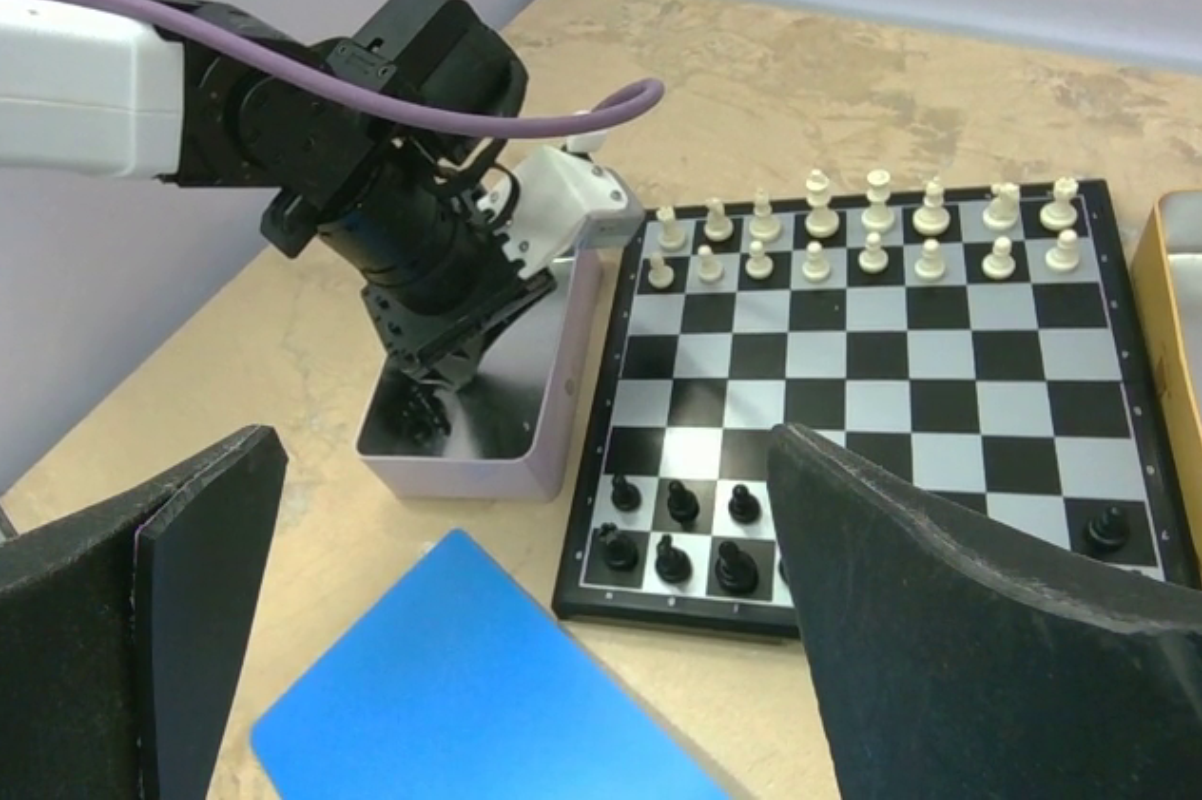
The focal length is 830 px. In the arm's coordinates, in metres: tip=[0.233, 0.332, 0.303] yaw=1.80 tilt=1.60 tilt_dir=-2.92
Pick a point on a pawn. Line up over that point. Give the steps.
Pawn: pixel (875, 257)
Going straight down, the gripper lands at: (739, 797)
Error right in the picture ≈ 0.125 m
Error up in the picture ≈ 0.270 m
Picture right, in the arm's axes = (cos(yaw), sin(yaw)) = (cos(1.80), sin(1.80)) = (-0.227, 0.974)
Picture up, in the arm's axes = (-sin(yaw), cos(yaw)) = (-0.974, -0.227)
Move = error right × picture right + error up × picture up = 0.125 × (-0.227, 0.974) + 0.270 × (-0.974, -0.227) = (-0.291, 0.060) m
Goal = tip + move = (0.233, 0.332) + (-0.291, 0.060) = (-0.058, 0.392) m
Distance to move = √((-0.291)² + 0.060²) = 0.297 m
Already lined up (within 0.02 m)? 0.297 ≥ 0.02, so no
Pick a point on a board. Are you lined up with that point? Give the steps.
Board: pixel (970, 377)
Going straight down, the gripper lands at: (739, 797)
Error right in the picture ≈ 0.149 m
Error up in the picture ≈ 0.182 m
Picture right, in the arm's axes = (cos(yaw), sin(yaw)) = (cos(1.80), sin(1.80)) = (-0.227, 0.974)
Picture up, in the arm's axes = (-sin(yaw), cos(yaw)) = (-0.974, -0.227)
Move = error right × picture right + error up × picture up = 0.149 × (-0.227, 0.974) + 0.182 × (-0.974, -0.227) = (-0.211, 0.104) m
Goal = tip + move = (0.233, 0.332) + (-0.211, 0.104) = (0.022, 0.436) m
Distance to move = √((-0.211)² + 0.104²) = 0.235 m
Lined up (within 0.02 m)? 0.235 ≥ 0.02, so no
